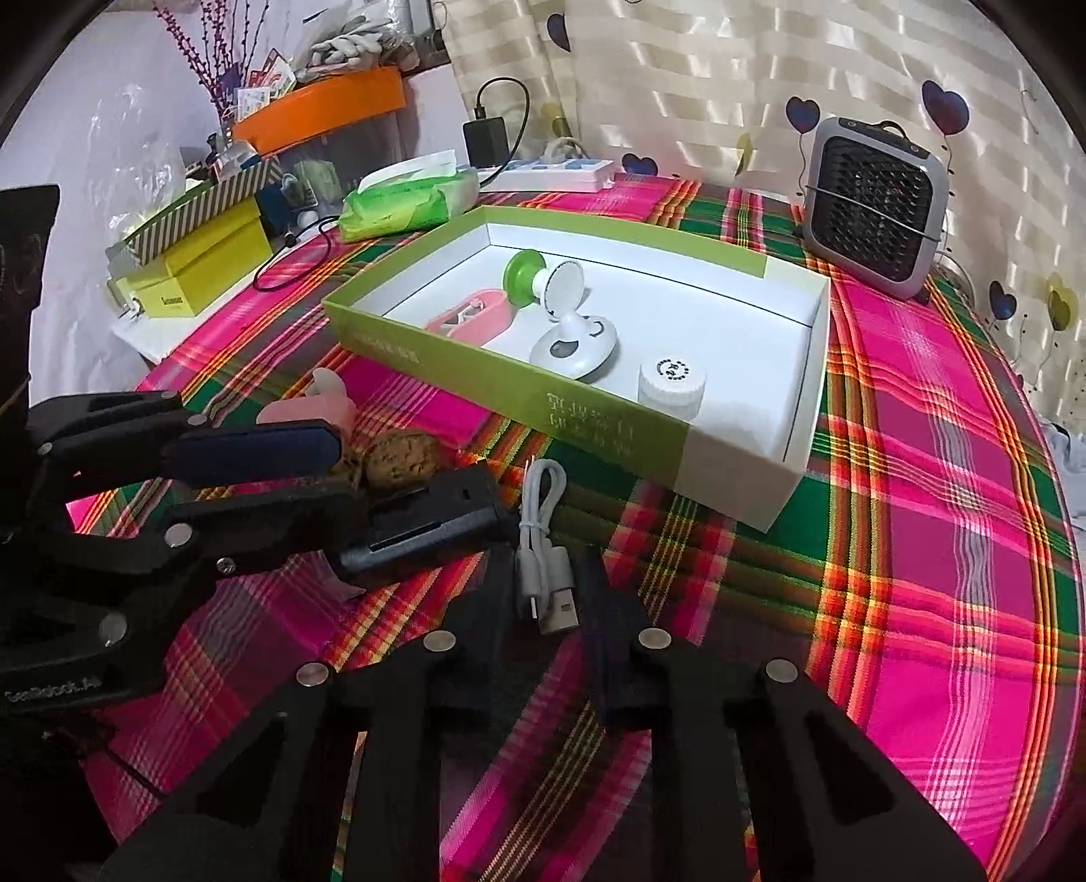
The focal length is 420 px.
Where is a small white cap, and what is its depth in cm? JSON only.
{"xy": [669, 384], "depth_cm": 14.9}
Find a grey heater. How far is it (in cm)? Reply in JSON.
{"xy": [865, 240], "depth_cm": 21.2}
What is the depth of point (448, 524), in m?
0.12
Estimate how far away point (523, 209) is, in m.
0.25
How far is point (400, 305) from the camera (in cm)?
24.6
